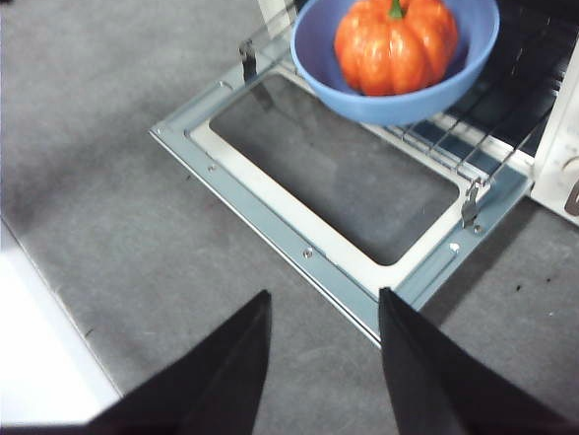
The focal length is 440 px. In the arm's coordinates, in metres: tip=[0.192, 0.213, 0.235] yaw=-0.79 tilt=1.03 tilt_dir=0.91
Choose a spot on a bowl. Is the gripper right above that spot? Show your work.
Bowl: pixel (472, 20)
Where the gripper would land: (390, 433)
Error right in the image ≈ 0.084 m
Error up in the image ≈ 0.218 m
Image right, in the arm's axes = (cos(yaw), sin(yaw)) = (cos(-0.79), sin(-0.79)) = (0.704, -0.710)
Image up, in the arm's axes = (-sin(yaw), cos(yaw)) = (0.710, 0.704)
Move = error right * image right + error up * image up = 0.084 * (0.704, -0.710) + 0.218 * (0.710, 0.704) = (0.214, 0.094) m
New position = tip + move = (0.192, 0.213) + (0.214, 0.094) = (0.406, 0.307) m
Length of the move = sqrt(0.214^2 + 0.094^2) = 0.234 m
Lined up (within 0.02 m)? 0.234 >= 0.02, so no
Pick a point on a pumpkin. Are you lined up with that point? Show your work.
Pumpkin: pixel (396, 39)
Where the gripper would land: (390, 433)
Error right in the image ≈ 0.033 m
Error up in the image ≈ 0.198 m
Image right, in the arm's axes = (cos(yaw), sin(yaw)) = (cos(-0.79), sin(-0.79)) = (0.704, -0.710)
Image up, in the arm's axes = (-sin(yaw), cos(yaw)) = (0.710, 0.704)
Move = error right * image right + error up * image up = 0.033 * (0.704, -0.710) + 0.198 * (0.710, 0.704) = (0.164, 0.116) m
New position = tip + move = (0.192, 0.213) + (0.164, 0.116) = (0.356, 0.329) m
Length of the move = sqrt(0.164^2 + 0.116^2) = 0.201 m
Lined up (within 0.02 m)? 0.201 >= 0.02, so no
